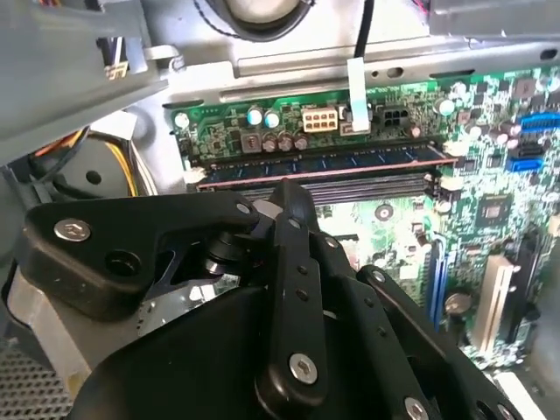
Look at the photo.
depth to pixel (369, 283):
110 mm
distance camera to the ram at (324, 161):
189 mm
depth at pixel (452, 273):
248 mm
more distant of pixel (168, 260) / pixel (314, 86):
Pixel (314, 86)
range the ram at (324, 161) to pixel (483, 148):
101 mm
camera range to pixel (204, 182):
187 mm
